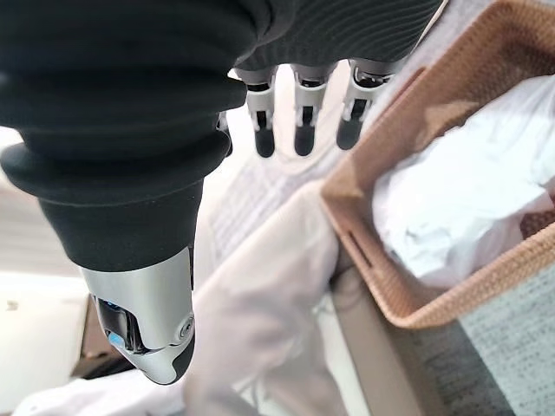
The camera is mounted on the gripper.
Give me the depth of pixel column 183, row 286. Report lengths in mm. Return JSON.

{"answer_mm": 78}

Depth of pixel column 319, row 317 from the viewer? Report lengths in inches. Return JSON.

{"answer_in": 16.3}

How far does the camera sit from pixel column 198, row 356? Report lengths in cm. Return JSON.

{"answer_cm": 42.8}

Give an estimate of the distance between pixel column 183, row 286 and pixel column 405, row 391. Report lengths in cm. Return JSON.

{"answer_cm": 37.4}

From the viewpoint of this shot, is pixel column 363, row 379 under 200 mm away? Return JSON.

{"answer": false}

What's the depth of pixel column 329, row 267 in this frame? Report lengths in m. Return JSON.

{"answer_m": 0.432}

